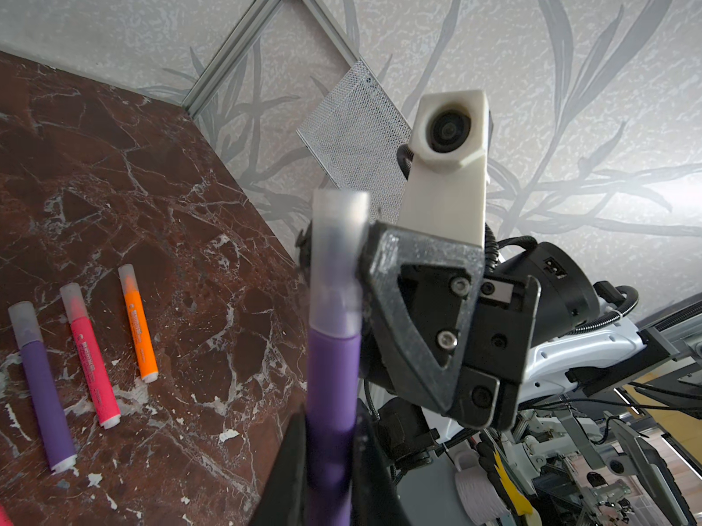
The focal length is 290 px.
Of the spot at (x=248, y=107) and the spot at (x=17, y=76), which lies nearer to the camera?
That would be the spot at (x=17, y=76).
does the spot at (x=281, y=348) sit further than 9 inches away from the lens
Write 1 for yes and 0 for no.
1
Depth estimate for the spot at (x=120, y=185), please.
About 15.9 inches.
How far into the scene is the spot at (x=65, y=144), counting from the camera?
14.4 inches from the camera.
What distance separates the spot at (x=17, y=76) from the spot at (x=65, y=144)?
Just about 4.2 inches.
Which lies at a shorter distance from the camera: the spot at (x=148, y=118) or the spot at (x=407, y=367)?
The spot at (x=407, y=367) is closer.
